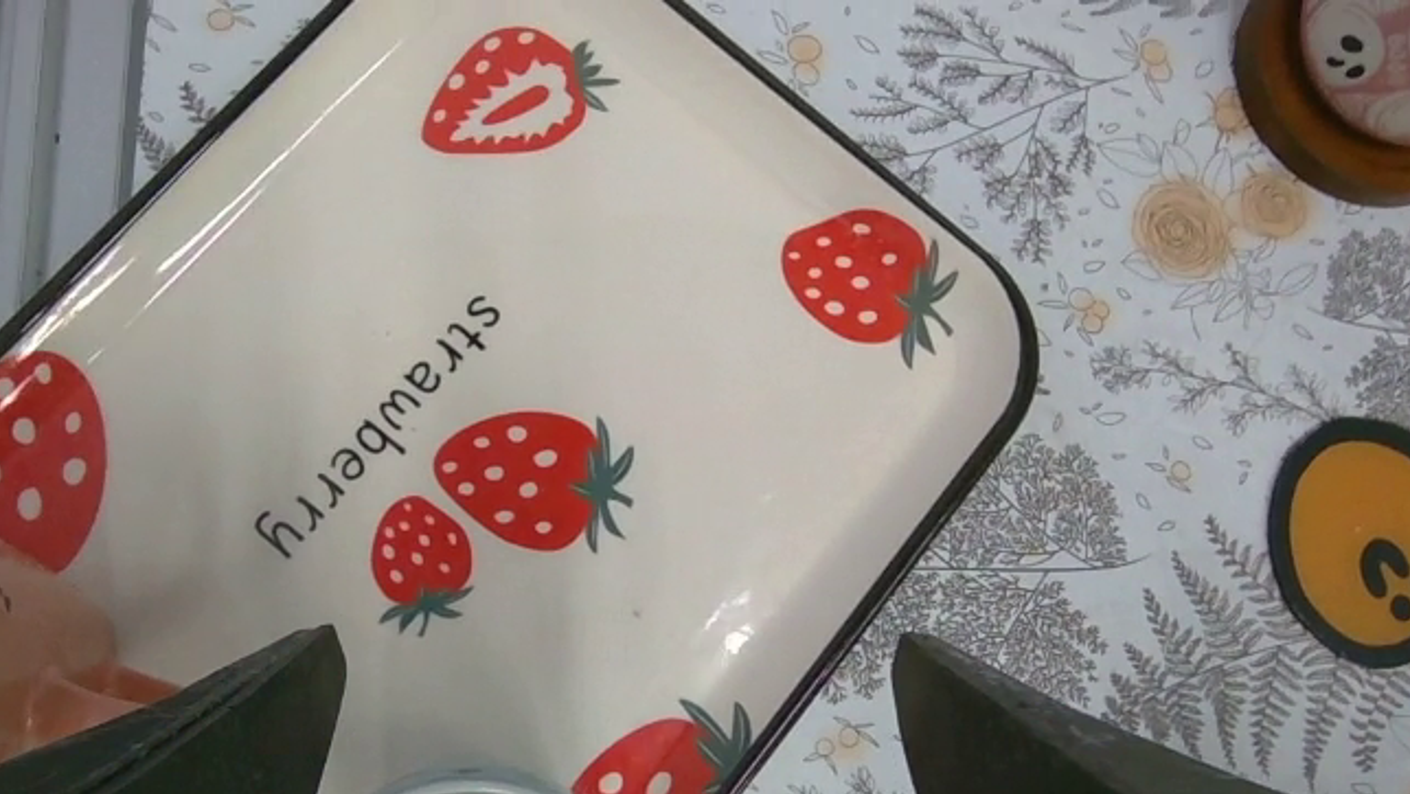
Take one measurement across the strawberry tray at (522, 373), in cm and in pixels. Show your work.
Actual size ≈ 27.4 cm
Edge pixels: (171, 165), (820, 681)
Size in the image = √((820 - 171)² + (681 - 165)²) = 829 px
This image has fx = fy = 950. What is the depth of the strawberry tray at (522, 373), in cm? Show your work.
Depth = focal length × actual size / size in the image = 950 × 27.4 / 829 = 31.4 cm
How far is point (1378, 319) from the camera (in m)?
0.357
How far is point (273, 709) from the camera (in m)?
0.121
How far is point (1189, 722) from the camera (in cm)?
32.9
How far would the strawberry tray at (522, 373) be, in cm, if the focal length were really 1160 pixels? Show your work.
Depth = focal length × actual size / size in the image = 1160 × 27.4 / 829 = 38.3 cm
